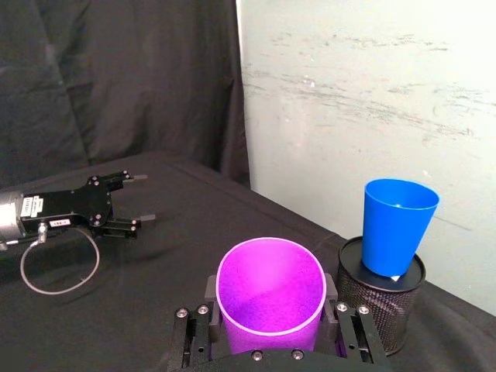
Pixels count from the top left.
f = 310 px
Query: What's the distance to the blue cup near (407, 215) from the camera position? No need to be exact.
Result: around 25 centimeters
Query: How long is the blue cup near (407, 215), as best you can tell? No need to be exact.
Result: around 9 centimeters
